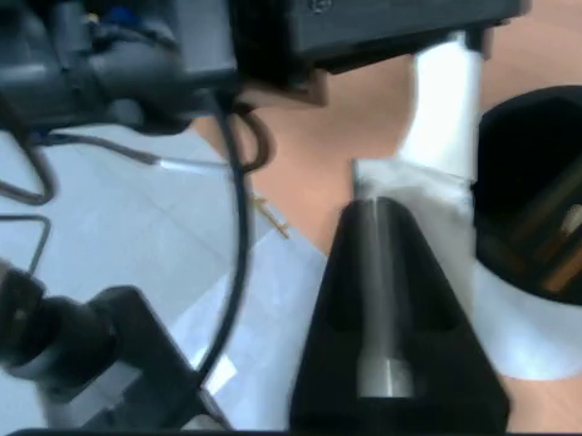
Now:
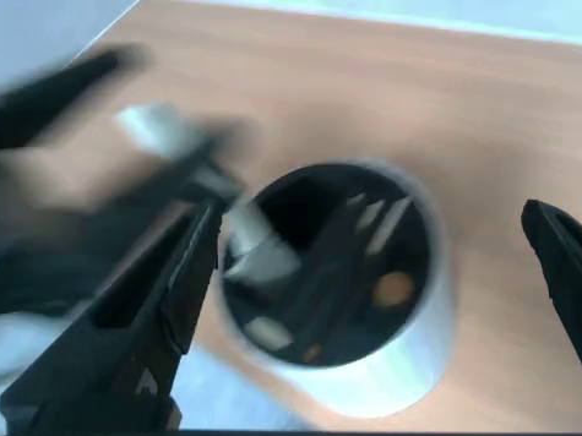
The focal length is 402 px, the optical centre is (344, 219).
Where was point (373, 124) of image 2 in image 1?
[559, 75]
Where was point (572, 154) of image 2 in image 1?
out of view
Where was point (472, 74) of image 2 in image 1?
out of view
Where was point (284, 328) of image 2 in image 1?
[518, 255]
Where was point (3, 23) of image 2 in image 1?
out of view
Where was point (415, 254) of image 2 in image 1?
out of view
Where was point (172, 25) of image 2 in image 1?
out of view
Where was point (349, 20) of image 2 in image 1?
out of view
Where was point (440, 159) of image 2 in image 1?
out of view
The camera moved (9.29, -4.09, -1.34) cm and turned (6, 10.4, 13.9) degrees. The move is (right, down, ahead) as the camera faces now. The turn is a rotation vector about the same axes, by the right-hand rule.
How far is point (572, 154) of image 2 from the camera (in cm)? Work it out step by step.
In image 1: out of view, so can't triangulate
Estimated depth ≈ 47.7 cm
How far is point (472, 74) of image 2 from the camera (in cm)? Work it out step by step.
In image 1: out of view, so can't triangulate
Estimated depth ≈ 59.1 cm
